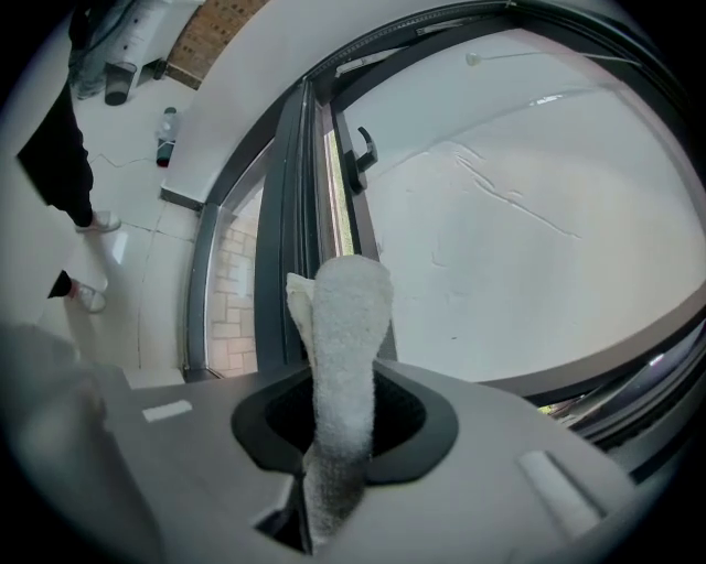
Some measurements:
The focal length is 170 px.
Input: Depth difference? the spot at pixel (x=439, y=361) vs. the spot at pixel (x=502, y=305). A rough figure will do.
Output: Around 0.03m
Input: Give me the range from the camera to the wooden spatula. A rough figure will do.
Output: Wooden spatula not visible
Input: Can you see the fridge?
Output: No
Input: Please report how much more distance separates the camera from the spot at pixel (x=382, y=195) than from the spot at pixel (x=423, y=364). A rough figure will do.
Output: Around 0.07m
